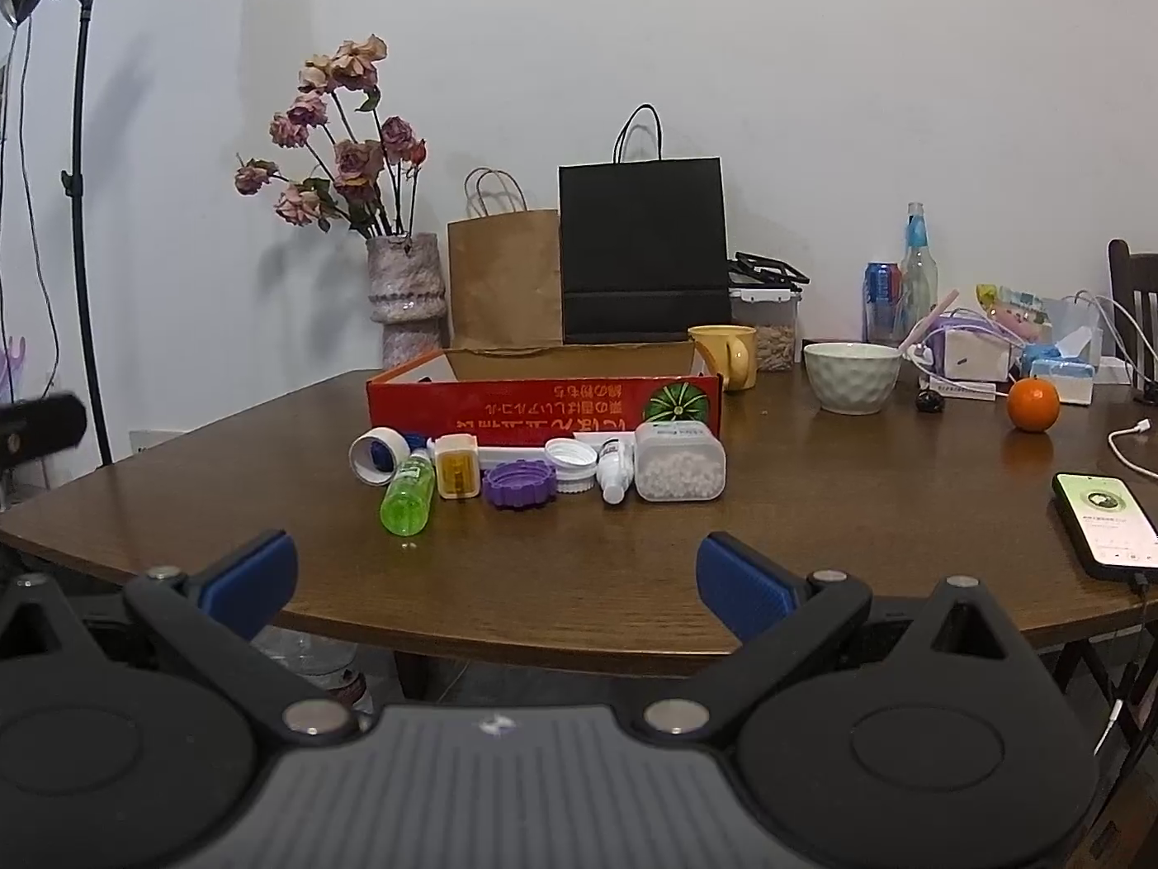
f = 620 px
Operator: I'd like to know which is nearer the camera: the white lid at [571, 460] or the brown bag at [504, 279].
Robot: white lid
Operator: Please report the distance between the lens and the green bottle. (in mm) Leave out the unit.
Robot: 405
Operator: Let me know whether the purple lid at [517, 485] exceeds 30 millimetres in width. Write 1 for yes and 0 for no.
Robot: 1
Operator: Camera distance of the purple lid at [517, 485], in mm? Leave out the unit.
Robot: 435
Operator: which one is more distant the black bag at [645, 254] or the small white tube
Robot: black bag
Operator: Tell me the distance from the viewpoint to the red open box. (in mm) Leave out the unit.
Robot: 549
